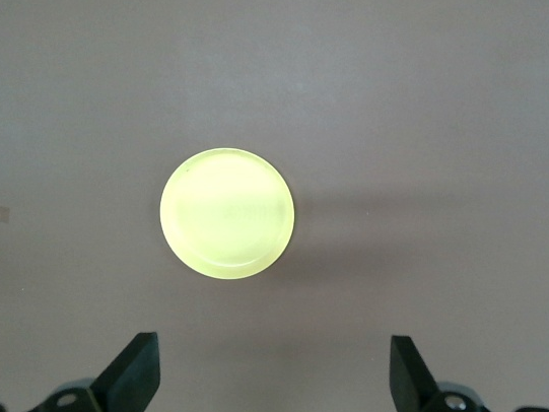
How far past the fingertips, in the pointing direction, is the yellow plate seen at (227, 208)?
~397mm
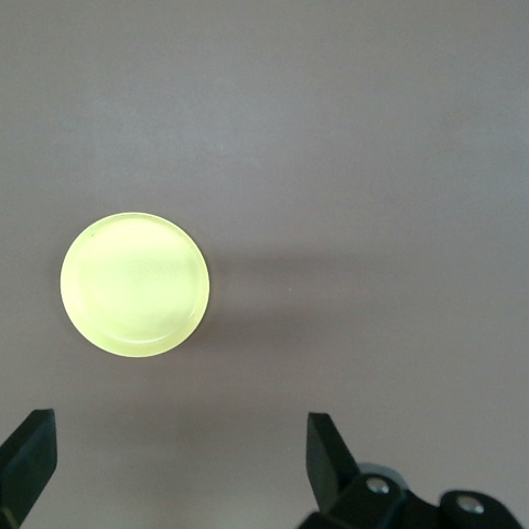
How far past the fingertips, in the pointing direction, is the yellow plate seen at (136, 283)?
~385mm
